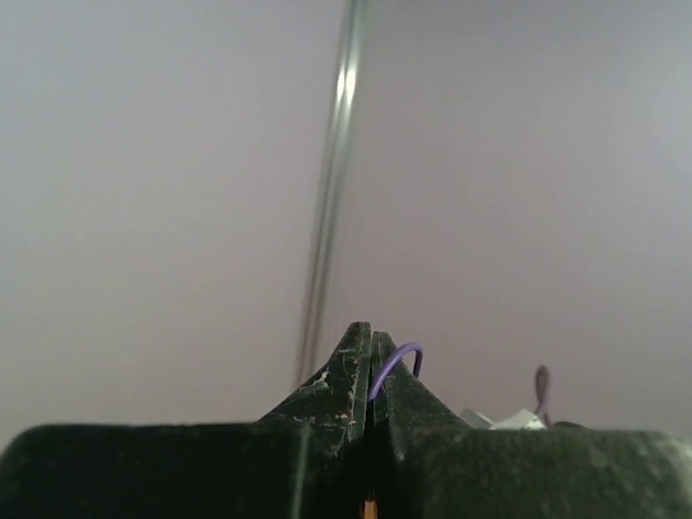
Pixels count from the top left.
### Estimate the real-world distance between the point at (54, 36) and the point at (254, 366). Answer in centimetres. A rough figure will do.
Straight line: 64 cm.

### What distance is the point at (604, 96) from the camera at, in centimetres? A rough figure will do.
The camera is 71 cm from the point at (604, 96).

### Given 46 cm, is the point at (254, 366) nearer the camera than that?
no

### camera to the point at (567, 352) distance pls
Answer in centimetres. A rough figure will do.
77 cm, roughly.

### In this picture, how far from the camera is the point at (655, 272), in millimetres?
It's about 689 mm away.

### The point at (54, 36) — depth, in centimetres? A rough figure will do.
59 cm or so.

